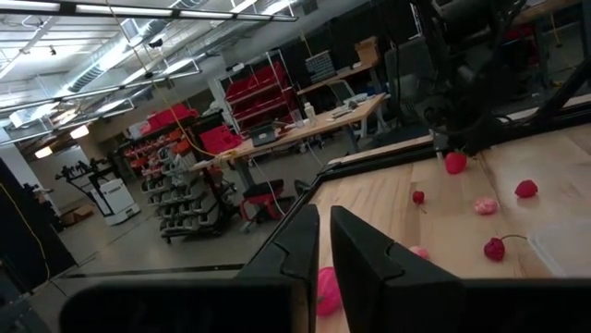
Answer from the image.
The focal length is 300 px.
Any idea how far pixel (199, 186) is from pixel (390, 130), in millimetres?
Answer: They're about 2103 millimetres apart.
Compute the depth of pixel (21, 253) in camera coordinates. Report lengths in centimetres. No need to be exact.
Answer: I'd say 356 centimetres.
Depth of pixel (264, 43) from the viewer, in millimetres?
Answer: Its depth is about 5186 millimetres.
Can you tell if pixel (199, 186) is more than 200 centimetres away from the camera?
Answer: yes
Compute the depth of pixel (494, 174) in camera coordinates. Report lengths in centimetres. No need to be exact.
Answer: Somewhere near 53 centimetres.
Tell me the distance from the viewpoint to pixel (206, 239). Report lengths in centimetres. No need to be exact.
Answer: Close to 326 centimetres.
